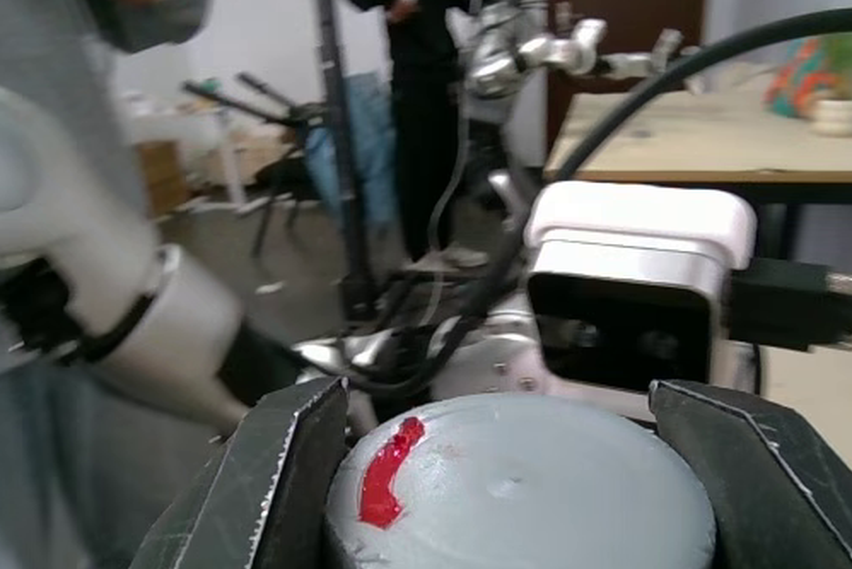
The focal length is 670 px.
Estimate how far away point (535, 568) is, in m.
0.070
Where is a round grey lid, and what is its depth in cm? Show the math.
Position in the image: (521, 537)
Edge pixels: (330, 544), (712, 544)
Size in pixels = 712 - 330 = 382 px
Physical size ~ 4.2 cm
Depth = focal length * physical size / size in pixels = 670 * 4.2 / 382 = 7.4 cm
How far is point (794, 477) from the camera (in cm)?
6.6
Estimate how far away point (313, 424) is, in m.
0.080
